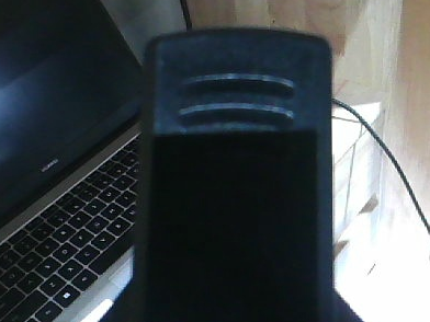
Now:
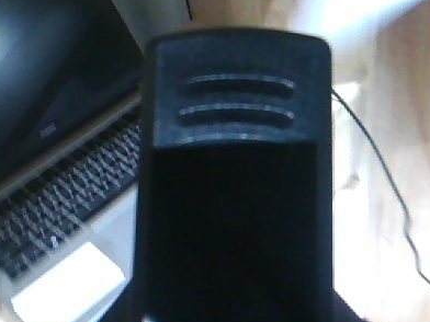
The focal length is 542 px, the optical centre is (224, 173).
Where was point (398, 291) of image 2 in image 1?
[409, 309]
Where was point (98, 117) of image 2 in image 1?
[102, 149]
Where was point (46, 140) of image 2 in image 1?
[48, 176]
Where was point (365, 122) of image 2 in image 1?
[386, 140]
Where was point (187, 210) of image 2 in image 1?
moved
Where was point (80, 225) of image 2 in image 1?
[95, 274]
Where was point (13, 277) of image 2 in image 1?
out of view
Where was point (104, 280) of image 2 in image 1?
out of view
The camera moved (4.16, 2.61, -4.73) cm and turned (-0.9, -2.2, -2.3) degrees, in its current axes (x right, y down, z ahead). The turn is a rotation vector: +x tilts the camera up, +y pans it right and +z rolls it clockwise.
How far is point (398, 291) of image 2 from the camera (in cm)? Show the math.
Same point in image 1: (409, 309)
Lens distortion: small
Corrected for the turn = (409, 309) rotated by (0.9, 2.2, 2.3) degrees = (426, 310)
Parallax in x = 426 − 398 = 28 px
Pixels from centre = 426 − 224 = 202 px
Depth = (focal length × move right − pixels from centre × move ahead) ÷ parallax = (542 × 4.16 − 202 × (-4.73)) ÷ 28 = (2254.72 − (-955.46)) ÷ 28 = 3210.18 ÷ 28 = 114.6 cm
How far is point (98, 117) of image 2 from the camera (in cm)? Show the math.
Same point in image 1: (102, 149)
Lens distortion: small
Corrected for the turn = (102, 149) rotated by (0.9, 2.2, 2.3) degrees = (125, 136)
Parallax in x = 125 − 98 = 27 px
Pixels from centre = 125 − 224 = -99 px
Depth = (focal length × move right − pixels from centre × move ahead) ÷ parallax = (542 × 4.16 − (-99) × (-4.73)) ÷ 27 = (2254.72 − 468.27) ÷ 27 = 1786.45 ÷ 27 = 66.2 cm
